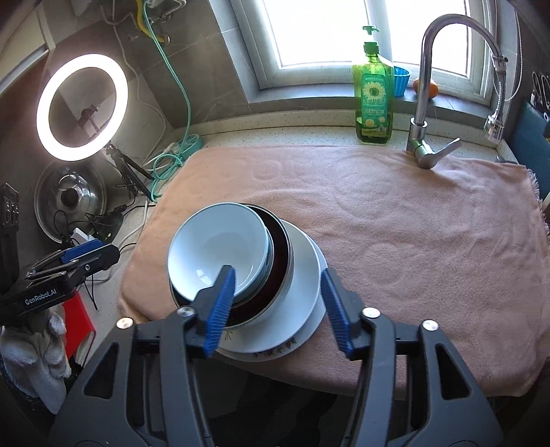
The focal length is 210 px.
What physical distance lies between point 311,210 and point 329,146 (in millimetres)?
185

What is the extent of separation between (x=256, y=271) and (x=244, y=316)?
0.044 meters

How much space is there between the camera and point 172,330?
0.063 metres

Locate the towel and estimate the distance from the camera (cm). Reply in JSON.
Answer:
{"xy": [413, 224], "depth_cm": 28.0}

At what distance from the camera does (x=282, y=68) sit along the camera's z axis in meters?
0.546

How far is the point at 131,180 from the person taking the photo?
1.597 feet

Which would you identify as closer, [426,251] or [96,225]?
[426,251]

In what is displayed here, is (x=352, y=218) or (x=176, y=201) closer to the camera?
(x=352, y=218)

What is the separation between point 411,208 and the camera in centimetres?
29.6

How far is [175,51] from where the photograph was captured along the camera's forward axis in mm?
429

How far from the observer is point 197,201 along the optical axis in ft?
1.408

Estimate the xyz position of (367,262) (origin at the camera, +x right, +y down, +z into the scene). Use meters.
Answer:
(0.127, 0.063, 0.272)

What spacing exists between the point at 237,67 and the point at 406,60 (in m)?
0.515

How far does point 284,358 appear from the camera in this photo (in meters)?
0.226

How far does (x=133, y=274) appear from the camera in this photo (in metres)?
0.359

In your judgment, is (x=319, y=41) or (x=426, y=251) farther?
(x=319, y=41)

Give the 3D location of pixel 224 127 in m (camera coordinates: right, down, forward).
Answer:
(-0.170, -0.295, 0.642)

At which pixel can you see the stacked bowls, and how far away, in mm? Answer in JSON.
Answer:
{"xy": [220, 251], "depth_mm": 227}

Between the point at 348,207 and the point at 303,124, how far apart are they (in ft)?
1.122
